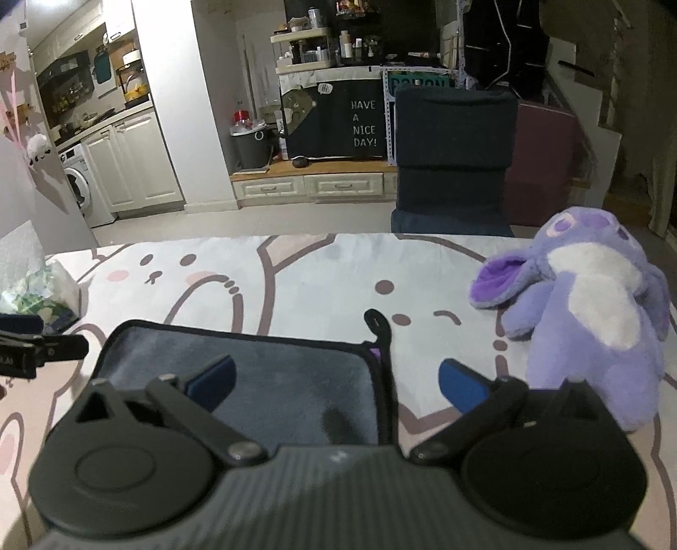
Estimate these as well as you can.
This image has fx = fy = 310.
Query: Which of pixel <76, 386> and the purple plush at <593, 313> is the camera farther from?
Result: pixel <76, 386>
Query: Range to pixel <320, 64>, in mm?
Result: 1444 millimetres
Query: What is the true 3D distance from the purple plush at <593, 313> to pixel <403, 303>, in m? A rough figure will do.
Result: 0.18 metres
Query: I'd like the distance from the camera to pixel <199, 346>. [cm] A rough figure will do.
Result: 27 centimetres
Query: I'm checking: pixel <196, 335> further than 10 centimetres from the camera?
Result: yes
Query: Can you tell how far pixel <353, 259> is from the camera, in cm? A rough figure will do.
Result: 36 centimetres
